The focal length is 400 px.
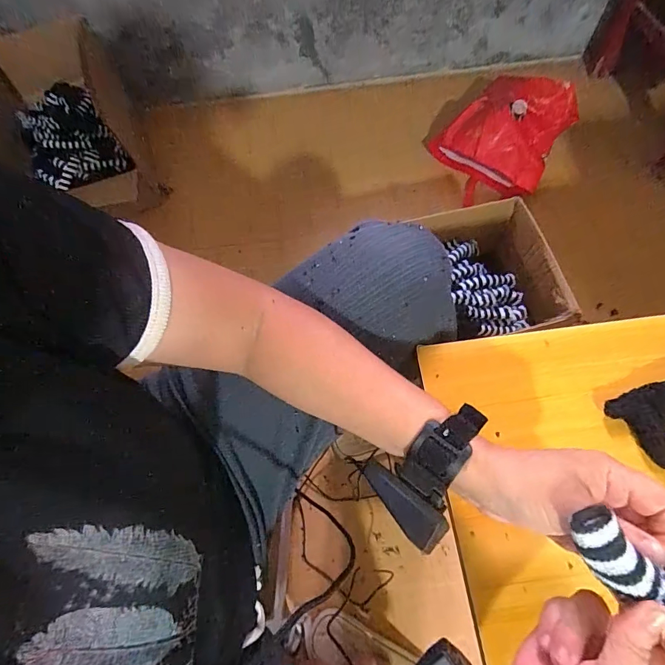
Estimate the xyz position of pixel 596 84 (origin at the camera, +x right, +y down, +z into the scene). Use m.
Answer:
(0.771, -0.725, 1.160)

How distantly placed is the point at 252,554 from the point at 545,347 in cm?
34.2

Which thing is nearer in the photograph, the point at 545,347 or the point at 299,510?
the point at 545,347

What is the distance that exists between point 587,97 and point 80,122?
1452mm

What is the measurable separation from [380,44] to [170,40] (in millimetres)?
575

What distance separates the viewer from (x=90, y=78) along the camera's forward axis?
1.006 m

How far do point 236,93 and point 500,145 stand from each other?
2.743 feet

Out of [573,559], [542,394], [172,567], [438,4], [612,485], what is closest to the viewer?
[172,567]

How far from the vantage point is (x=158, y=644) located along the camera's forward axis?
0.207 metres

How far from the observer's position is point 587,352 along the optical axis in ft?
1.260

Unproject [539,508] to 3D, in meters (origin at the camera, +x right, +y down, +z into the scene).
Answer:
(0.128, 0.109, 0.246)

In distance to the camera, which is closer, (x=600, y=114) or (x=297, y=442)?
(x=297, y=442)

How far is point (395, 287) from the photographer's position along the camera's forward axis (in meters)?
0.365

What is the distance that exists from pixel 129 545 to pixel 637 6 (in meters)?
1.505

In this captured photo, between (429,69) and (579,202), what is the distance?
58.8 cm

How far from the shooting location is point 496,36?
3.569 ft

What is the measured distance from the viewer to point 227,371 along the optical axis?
13.95 inches

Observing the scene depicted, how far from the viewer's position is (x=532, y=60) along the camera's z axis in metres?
1.144

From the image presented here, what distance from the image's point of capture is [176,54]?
1.110 meters

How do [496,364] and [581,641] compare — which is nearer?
[581,641]

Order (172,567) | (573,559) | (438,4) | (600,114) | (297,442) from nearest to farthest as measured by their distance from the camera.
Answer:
(172,567) → (573,559) → (297,442) → (438,4) → (600,114)

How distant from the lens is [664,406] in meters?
0.344

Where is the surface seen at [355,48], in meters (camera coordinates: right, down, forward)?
(0.065, -0.807, 1.131)
